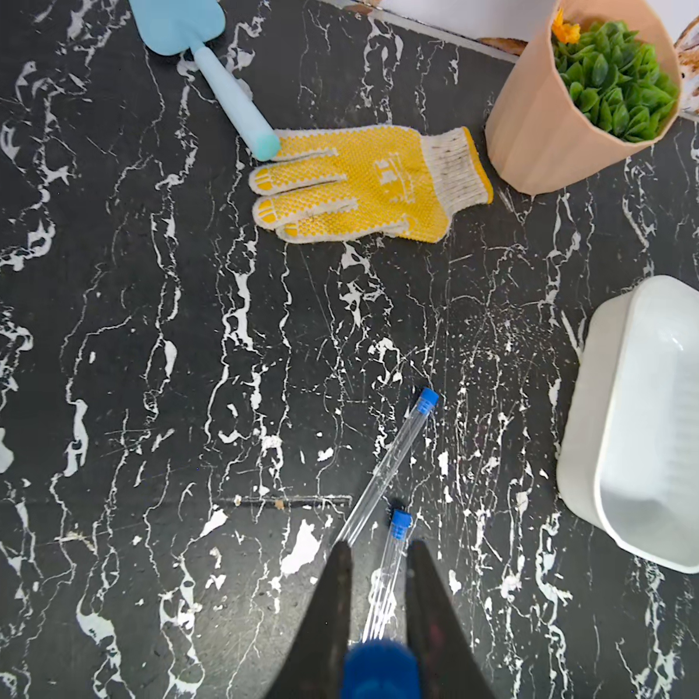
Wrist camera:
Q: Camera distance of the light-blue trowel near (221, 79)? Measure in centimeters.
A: 32.9 centimeters
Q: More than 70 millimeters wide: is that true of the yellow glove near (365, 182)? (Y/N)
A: Y
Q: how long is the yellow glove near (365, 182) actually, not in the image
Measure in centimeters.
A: 23.3 centimeters
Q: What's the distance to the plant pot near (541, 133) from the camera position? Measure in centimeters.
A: 33.3 centimeters
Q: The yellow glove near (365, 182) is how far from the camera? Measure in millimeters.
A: 363 millimeters
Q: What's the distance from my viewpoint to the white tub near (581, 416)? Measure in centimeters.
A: 38.3 centimeters
